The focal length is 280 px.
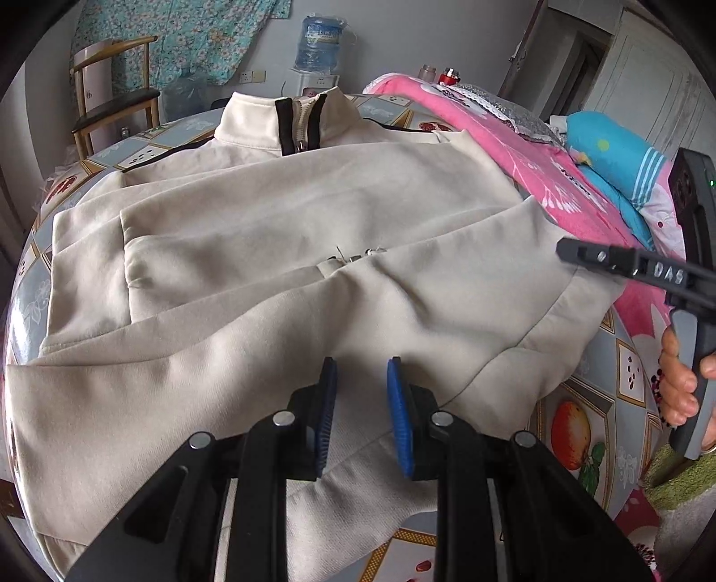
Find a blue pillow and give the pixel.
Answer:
(617, 151)

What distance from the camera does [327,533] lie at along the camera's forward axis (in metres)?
0.08

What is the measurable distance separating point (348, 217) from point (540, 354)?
6.05 inches

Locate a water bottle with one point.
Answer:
(320,40)

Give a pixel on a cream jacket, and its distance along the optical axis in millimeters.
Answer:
(313, 223), 178 millimeters

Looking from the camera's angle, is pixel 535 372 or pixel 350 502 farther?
pixel 535 372

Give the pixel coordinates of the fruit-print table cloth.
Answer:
(627, 366)

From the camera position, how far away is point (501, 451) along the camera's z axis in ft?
0.21

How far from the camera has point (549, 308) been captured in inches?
6.21

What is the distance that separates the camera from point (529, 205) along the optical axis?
8.34 inches

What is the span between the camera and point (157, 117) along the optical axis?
2.309 ft

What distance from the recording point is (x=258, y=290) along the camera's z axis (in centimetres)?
12.8

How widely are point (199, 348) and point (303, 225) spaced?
106mm

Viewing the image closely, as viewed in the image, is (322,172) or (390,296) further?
(322,172)

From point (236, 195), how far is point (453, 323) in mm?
171

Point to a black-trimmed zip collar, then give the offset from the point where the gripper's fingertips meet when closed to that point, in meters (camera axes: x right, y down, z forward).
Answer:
[295, 120], offset (-0.061, -0.213, 0.093)

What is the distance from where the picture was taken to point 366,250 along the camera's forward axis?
16.6cm

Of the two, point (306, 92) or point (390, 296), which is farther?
point (306, 92)

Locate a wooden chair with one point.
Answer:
[112, 98]

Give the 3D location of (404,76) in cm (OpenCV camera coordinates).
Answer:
(13.0, -62.7, 57.1)

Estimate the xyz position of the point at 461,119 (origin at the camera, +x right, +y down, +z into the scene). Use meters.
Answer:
(0.212, -0.374, 0.446)

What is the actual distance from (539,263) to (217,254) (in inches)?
8.91

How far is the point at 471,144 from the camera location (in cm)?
30.5
